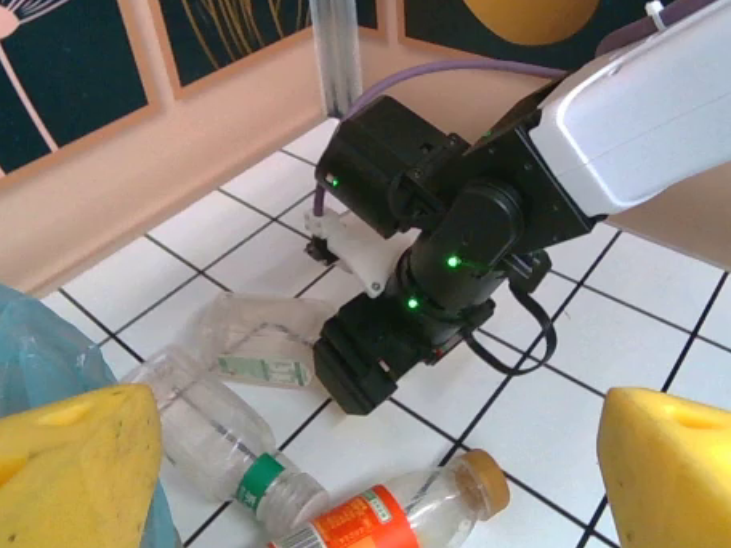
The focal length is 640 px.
- To center the orange label at x=366, y=534 on the gripper's axis, what sideways and vertical motion is required?
(A) 0.4 centimetres left / 26.1 centimetres up (B) 0.4 centimetres left / 26.1 centimetres down
- B
- I need the approach-axis distance from the fingertips to the orange label at x=366, y=534.
(A) 16.2 centimetres (B) 32.6 centimetres (C) 8.0 centimetres (D) 4.0 centimetres
- A
